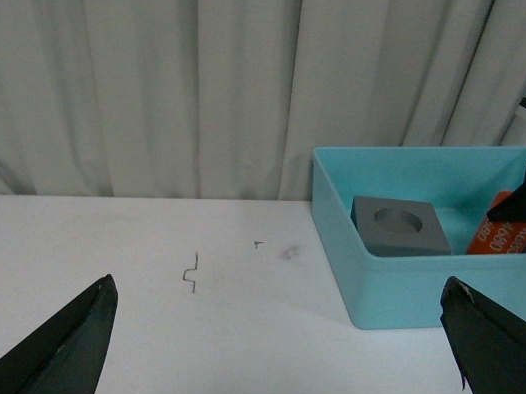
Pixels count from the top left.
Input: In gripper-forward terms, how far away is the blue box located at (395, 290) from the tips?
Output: 20.3 cm forward.
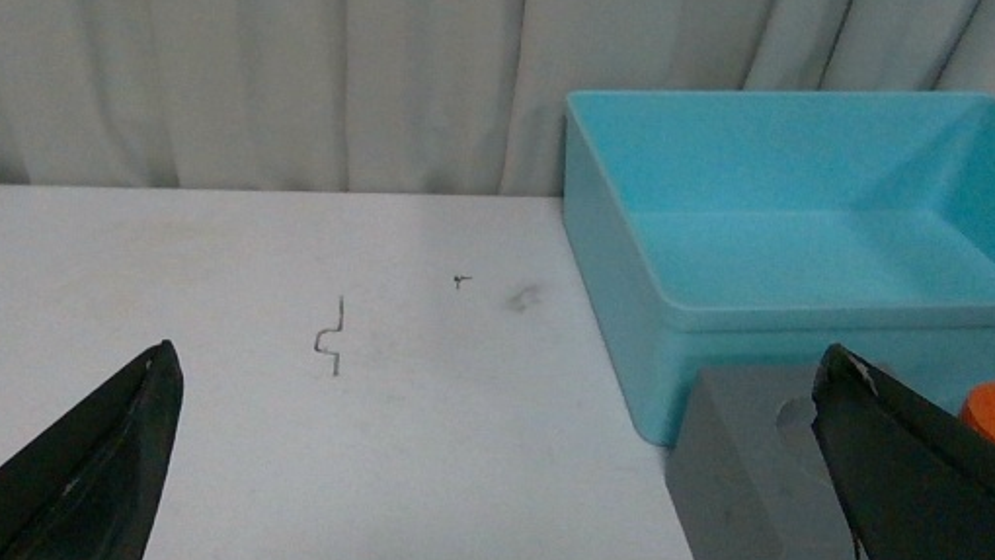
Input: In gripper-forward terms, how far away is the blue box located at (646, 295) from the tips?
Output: 23.0 cm forward.
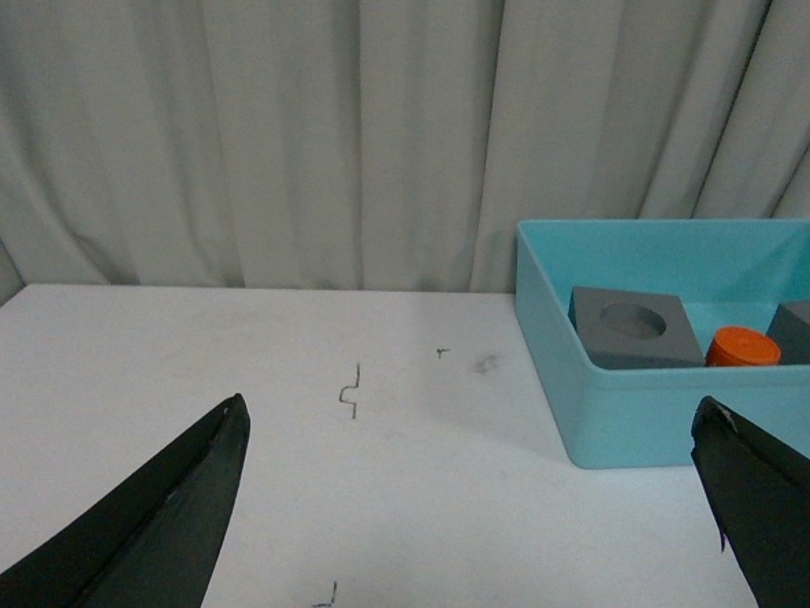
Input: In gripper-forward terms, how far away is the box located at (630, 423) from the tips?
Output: 20.4 cm forward.
